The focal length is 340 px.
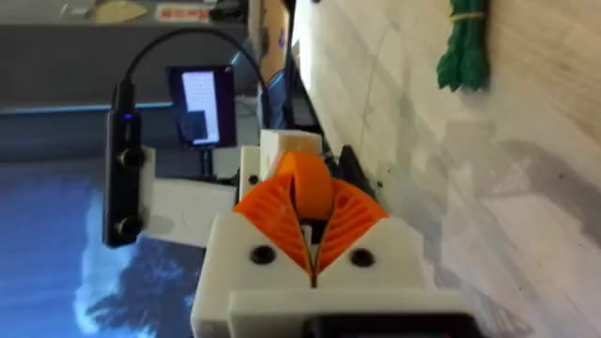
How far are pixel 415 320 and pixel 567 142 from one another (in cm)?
17.2

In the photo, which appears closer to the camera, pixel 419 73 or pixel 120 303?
pixel 419 73

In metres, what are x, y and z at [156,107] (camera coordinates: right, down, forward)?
(-1.294, -0.497, 3.001)

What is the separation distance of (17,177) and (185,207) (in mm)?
2738

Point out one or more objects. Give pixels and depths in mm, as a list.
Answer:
- dark-green vegetable (466,43): 260 mm

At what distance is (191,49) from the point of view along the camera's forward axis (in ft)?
9.226

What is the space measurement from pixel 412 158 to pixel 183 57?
2829mm

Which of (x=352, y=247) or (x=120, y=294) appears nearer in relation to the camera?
(x=352, y=247)

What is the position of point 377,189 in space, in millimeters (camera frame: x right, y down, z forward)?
(97, 33, 457)

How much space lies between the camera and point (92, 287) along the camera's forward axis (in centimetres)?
201.2

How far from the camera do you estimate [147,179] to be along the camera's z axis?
32.2cm

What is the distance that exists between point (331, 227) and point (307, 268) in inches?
1.13

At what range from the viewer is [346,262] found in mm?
136

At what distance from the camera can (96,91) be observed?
9.030 ft

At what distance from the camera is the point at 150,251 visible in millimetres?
2248

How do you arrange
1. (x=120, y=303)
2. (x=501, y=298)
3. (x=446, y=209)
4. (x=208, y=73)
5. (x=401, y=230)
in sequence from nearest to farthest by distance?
(x=401, y=230), (x=501, y=298), (x=446, y=209), (x=208, y=73), (x=120, y=303)

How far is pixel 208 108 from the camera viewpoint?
1968 millimetres

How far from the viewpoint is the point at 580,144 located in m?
0.199
